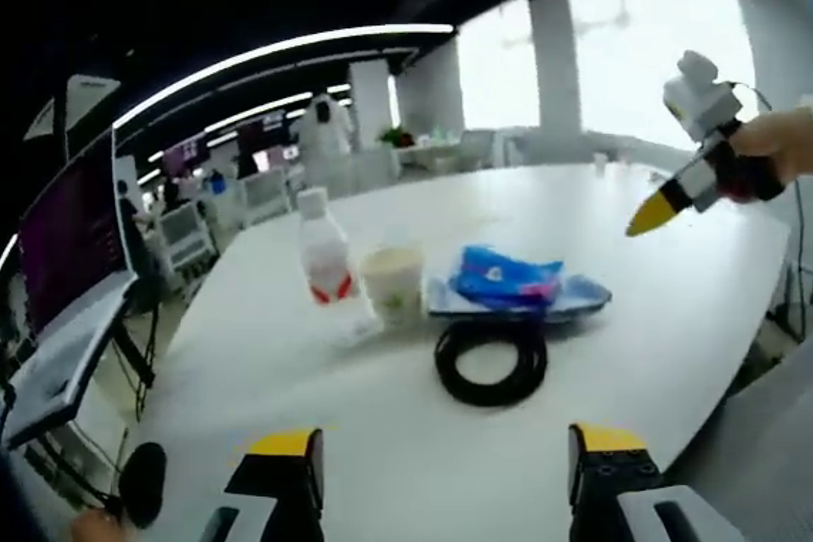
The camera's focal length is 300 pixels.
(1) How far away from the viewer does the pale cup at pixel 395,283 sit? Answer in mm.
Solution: approximately 312 mm
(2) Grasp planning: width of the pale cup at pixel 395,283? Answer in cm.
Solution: approximately 6.1 cm
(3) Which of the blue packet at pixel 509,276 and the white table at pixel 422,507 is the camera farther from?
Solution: the blue packet
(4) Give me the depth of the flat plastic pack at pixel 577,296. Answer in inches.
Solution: approximately 13.1 in
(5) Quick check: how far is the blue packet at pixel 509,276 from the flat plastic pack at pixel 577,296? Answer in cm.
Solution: approximately 8.9 cm
